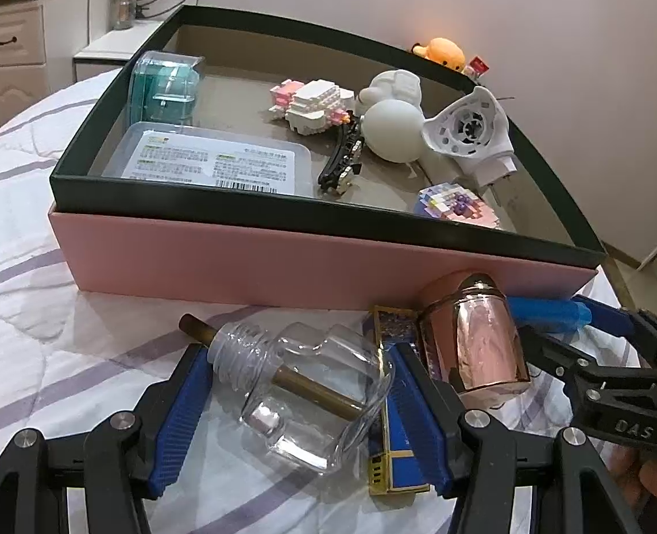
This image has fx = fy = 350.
[request] Can you estimate how far the white lamp @ (x=391, y=130) is from the rose-gold cylinder @ (x=470, y=340)?
[reply] Roughly 14.3 centimetres
[request] What is the range offset of the white lamp @ (x=391, y=130) behind the small blue-and-gold box @ (x=395, y=455)?
[reply] Roughly 10.0 centimetres
[request] How far does the teal case @ (x=164, y=89) lie from the point of view of this shot?
[reply] Roughly 14.9 centimetres
[request] whether the white hair dryer @ (x=467, y=133) is farther from the viewer than the flat plastic case @ (x=212, y=162)
Return a boolean.
[reply] True
